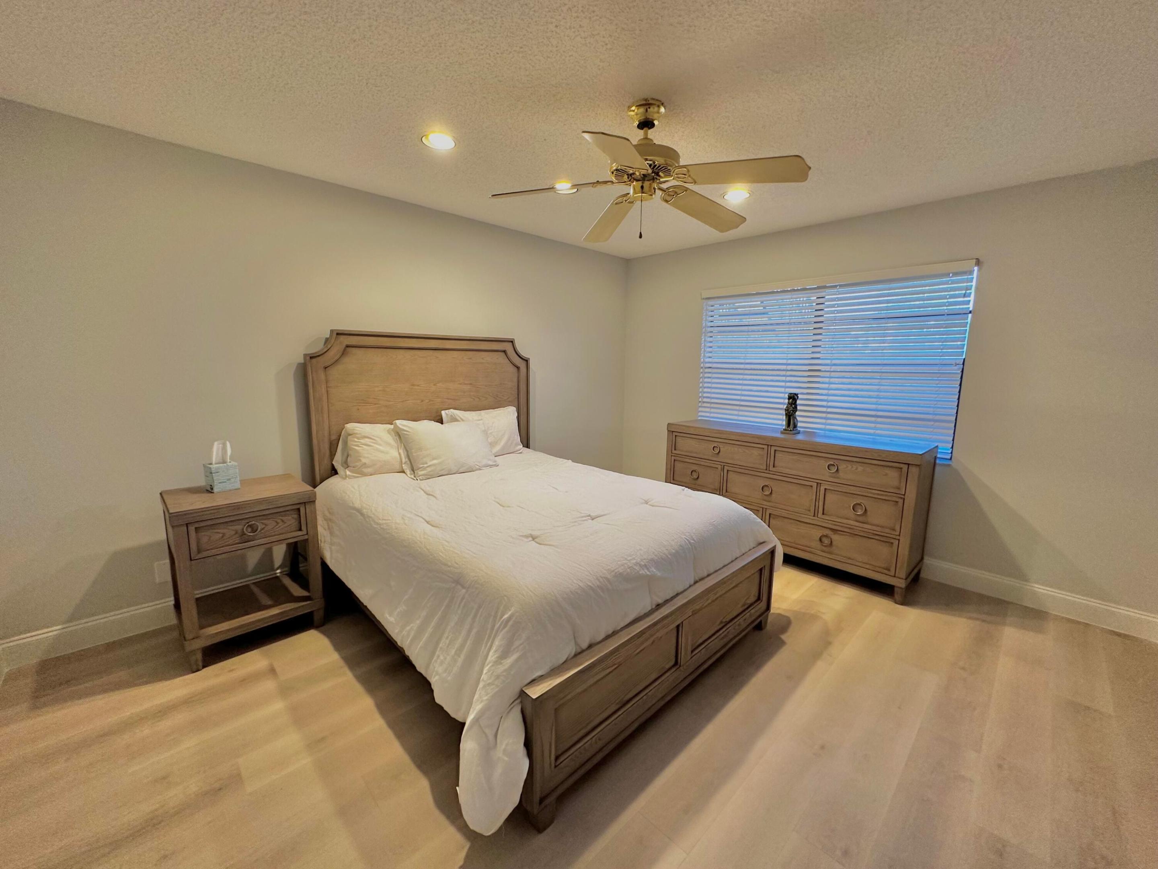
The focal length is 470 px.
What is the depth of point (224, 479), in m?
2.313
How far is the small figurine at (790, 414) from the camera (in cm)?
342.3
